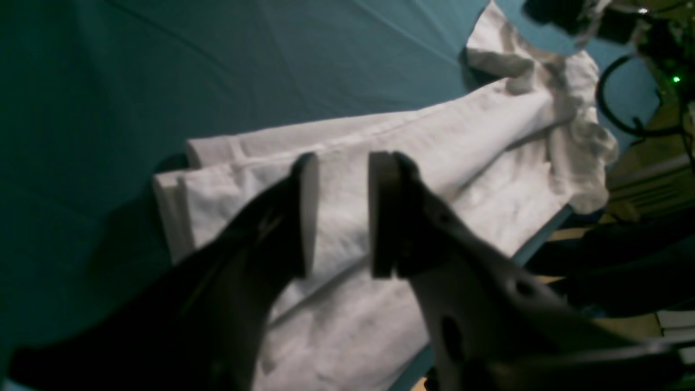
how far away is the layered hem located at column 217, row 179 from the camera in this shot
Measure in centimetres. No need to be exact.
Depth: 17 centimetres.

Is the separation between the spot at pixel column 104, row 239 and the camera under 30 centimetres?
yes

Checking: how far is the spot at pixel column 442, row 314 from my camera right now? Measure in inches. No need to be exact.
Maybe 3 inches.

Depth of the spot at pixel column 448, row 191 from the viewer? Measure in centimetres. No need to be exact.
It's 27 centimetres away.

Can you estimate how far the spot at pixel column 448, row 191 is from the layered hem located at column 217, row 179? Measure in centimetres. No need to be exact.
They're about 19 centimetres apart.

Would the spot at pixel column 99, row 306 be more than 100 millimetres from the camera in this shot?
yes

